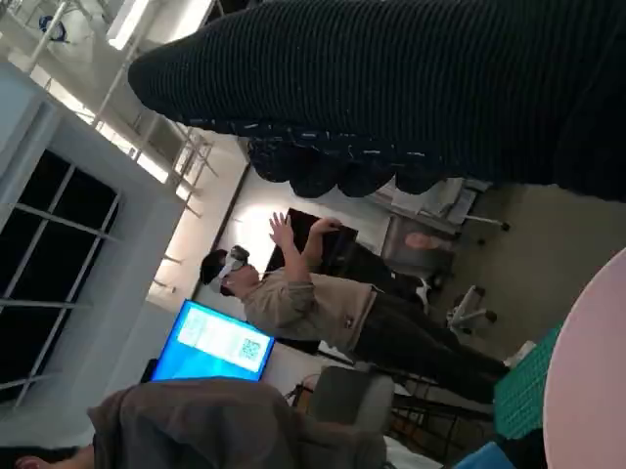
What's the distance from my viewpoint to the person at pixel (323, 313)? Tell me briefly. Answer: Along the camera's viewing axis, the person at pixel (323, 313) is 139.3 centimetres out.
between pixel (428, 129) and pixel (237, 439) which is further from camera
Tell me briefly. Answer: Of pixel (428, 129) and pixel (237, 439), the camera is farther from pixel (237, 439).
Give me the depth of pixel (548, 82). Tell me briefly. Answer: From the lens, pixel (548, 82) is about 6.2 centimetres away.
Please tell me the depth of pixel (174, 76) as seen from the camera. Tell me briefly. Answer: Measured from the camera, pixel (174, 76) is 8.7 centimetres away.
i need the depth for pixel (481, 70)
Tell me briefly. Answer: Pixel (481, 70) is at a depth of 6.6 centimetres.
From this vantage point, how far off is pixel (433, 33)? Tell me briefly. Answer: The camera sees pixel (433, 33) at a depth of 6.8 centimetres.
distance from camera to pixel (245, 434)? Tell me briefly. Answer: Pixel (245, 434) has a depth from the camera of 66.3 centimetres.
